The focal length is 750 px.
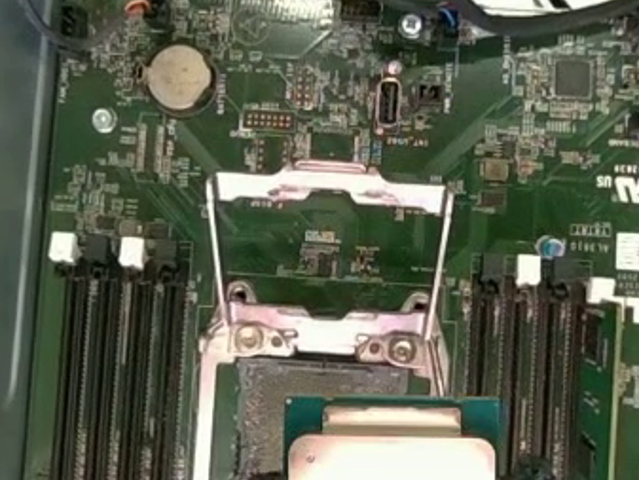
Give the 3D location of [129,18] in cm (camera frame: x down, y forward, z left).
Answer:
(-7.1, 23.7, 6.0)

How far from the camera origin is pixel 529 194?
0.23m

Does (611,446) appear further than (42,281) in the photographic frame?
No

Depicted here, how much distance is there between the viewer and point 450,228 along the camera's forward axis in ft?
0.77

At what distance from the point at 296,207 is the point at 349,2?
0.07 metres

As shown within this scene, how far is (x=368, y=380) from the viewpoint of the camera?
0.755 feet

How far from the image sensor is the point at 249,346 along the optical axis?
0.760 ft

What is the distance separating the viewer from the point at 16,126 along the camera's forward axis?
0.22 meters

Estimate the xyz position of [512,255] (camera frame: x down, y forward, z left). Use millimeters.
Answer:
(5, 230, -59)

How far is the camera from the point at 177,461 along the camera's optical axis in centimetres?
23.6

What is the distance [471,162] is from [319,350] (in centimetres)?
7.4

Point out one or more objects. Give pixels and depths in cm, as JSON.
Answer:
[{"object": "green motherboard", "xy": [636, 131], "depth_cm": 22.9}]

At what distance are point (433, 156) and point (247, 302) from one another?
73mm

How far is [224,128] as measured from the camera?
236 mm

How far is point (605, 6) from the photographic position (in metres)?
0.22

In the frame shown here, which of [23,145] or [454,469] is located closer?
[454,469]

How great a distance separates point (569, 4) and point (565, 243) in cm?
7.7
